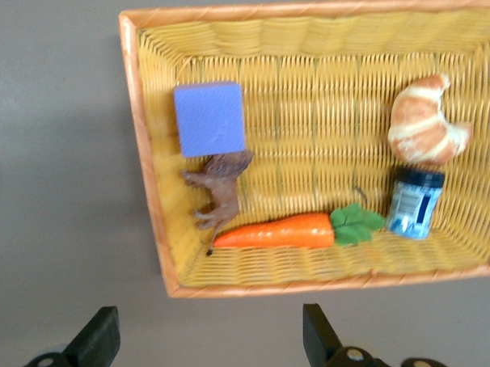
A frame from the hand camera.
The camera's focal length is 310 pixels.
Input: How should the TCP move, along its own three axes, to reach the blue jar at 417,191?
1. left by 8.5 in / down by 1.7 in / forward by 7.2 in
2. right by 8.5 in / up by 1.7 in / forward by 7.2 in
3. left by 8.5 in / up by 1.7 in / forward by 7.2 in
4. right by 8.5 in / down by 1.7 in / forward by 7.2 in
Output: 2
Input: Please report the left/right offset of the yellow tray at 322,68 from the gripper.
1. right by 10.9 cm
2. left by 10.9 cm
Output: 1
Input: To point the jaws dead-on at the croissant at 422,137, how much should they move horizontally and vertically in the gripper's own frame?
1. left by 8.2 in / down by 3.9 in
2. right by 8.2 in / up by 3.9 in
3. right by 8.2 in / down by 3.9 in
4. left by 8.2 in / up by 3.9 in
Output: 2
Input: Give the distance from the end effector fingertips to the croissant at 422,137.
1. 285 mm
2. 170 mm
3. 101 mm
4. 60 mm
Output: 1
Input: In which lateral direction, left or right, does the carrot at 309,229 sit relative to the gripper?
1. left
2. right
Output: 2
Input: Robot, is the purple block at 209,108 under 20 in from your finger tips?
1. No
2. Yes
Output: 2
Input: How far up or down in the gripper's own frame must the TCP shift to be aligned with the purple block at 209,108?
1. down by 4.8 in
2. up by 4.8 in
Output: 2
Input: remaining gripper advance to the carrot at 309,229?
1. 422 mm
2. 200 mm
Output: 2
